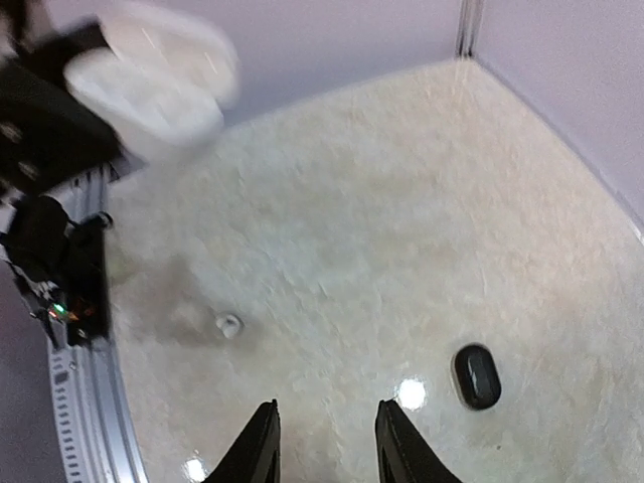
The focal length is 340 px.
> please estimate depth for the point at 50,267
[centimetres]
about 30.5 cm
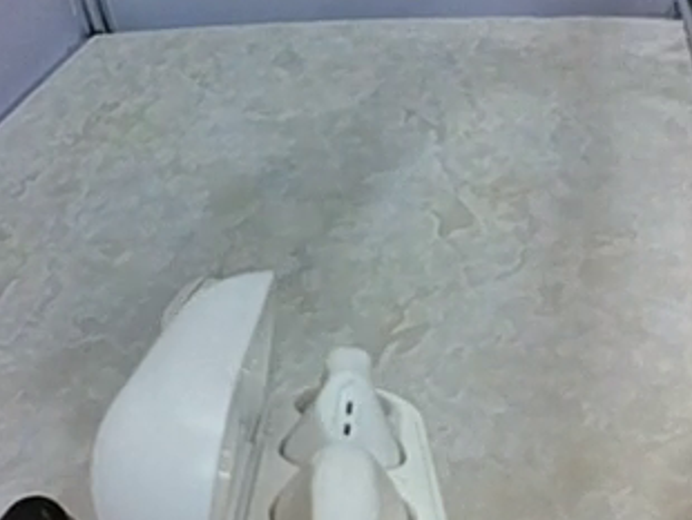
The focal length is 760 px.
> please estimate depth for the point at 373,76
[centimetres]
about 69.3 cm
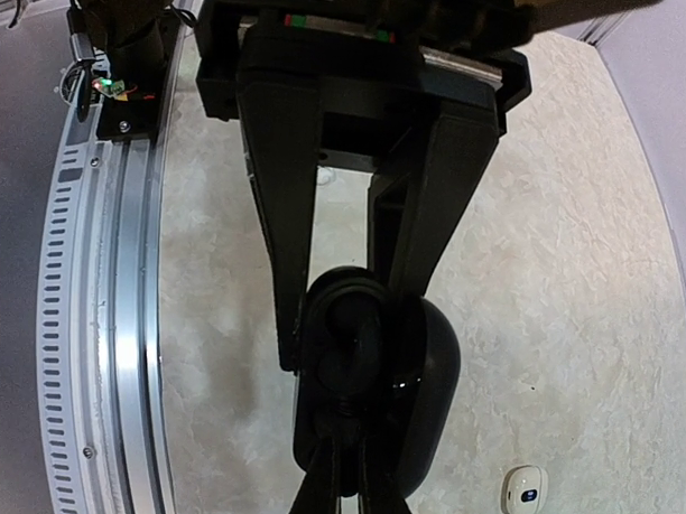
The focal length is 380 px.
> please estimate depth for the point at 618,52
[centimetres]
about 52.8 cm
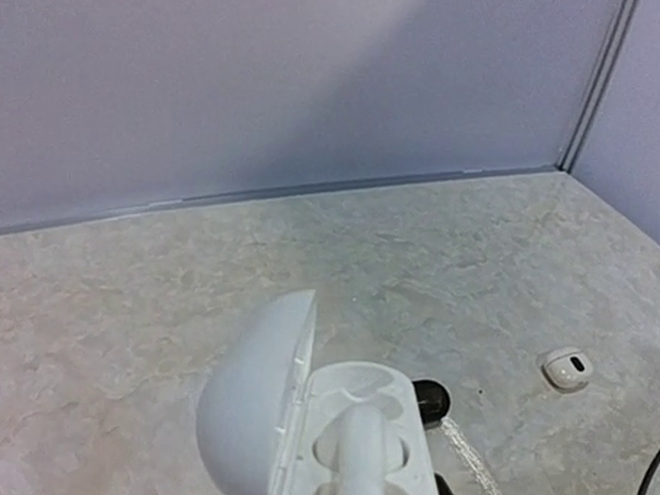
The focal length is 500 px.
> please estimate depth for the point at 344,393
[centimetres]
about 9.2 cm
